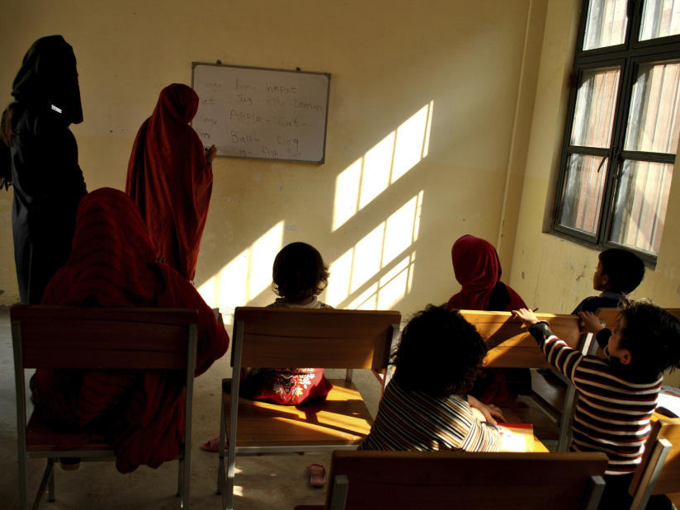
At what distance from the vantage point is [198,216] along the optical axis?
3.26 metres

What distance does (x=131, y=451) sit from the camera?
1.69 m

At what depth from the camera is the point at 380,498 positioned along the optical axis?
1.06 m

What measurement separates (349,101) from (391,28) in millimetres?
581

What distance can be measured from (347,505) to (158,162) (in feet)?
7.91

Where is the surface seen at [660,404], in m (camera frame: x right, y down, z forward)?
(1.08, 0.50, 1.98)

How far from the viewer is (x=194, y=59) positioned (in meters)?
4.00

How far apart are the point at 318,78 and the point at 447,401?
10.6 ft

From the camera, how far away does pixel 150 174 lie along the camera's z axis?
122 inches

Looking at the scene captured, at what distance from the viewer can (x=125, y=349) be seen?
5.08 feet

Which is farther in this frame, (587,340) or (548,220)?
(548,220)

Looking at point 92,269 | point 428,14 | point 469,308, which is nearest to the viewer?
point 92,269

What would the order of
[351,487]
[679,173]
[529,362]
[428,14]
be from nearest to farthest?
[351,487], [529,362], [679,173], [428,14]

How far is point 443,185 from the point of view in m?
4.44

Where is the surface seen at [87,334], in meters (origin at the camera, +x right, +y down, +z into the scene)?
(-0.64, 0.20, 1.51)

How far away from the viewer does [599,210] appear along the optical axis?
3677 millimetres

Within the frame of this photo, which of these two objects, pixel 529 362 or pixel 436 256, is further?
pixel 436 256

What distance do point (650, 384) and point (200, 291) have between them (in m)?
3.34

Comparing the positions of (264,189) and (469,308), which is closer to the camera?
(469,308)

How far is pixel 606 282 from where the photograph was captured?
2.52 meters

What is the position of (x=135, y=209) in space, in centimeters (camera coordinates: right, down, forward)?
(-62, -14, 182)

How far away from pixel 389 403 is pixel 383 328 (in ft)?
1.67

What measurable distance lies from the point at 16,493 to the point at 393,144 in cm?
313
